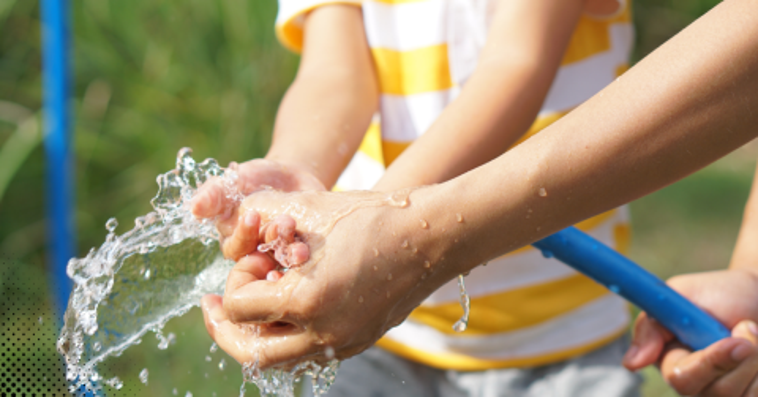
Comparing how far the spot at pixel column 302, row 276 and the blue garden hose near column 634, row 287 are from the camera, the nearer is the spot at pixel column 302, row 276.
Along the camera's viewing axis, the spot at pixel column 502, row 282 is seventy centimetres out.
The z-distance from the camera to the spot at pixel column 378, row 5 is seventy-two centimetres.
Measured in 3D, the distance from the spot at pixel column 302, row 276 to the blue garden hose near column 634, row 287 is twenty-two centimetres.
The spot at pixel column 502, row 282 lies at a distance from the spot at pixel column 378, row 5 of about twenty-one centimetres.
The depth at the spot at pixel column 610, row 21 is seventy-one centimetres.
